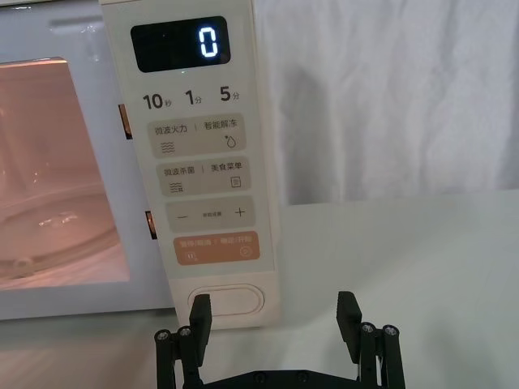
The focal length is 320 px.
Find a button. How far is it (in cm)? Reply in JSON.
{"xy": [226, 301], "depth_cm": 24.0}
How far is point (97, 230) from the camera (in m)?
0.35
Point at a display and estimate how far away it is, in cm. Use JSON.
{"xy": [179, 44], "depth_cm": 17.3}
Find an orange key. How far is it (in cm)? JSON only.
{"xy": [216, 249], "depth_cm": 22.2}
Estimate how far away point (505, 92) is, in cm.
48.2
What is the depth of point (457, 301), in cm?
27.7
